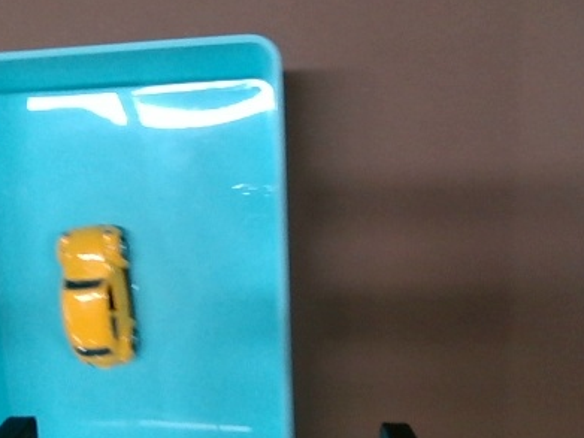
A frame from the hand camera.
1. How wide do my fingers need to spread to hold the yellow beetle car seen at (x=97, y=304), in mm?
47 mm
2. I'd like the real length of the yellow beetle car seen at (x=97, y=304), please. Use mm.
105 mm
